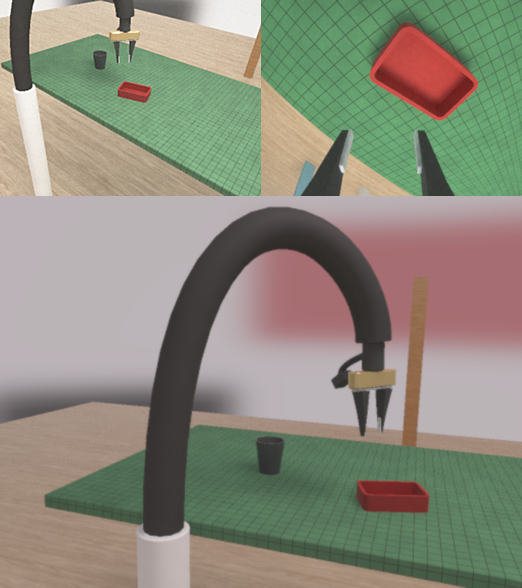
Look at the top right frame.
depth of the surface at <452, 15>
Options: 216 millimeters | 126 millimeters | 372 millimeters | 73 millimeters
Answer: 216 millimeters
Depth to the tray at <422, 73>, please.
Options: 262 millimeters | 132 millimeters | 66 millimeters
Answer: 262 millimeters
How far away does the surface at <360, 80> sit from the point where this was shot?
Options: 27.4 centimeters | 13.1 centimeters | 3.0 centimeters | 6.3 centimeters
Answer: 27.4 centimeters
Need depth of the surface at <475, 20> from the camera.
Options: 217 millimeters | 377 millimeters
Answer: 217 millimeters
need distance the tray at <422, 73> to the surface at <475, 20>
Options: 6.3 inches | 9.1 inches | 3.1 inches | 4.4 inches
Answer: 4.4 inches
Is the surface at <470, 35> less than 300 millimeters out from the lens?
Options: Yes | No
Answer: Yes
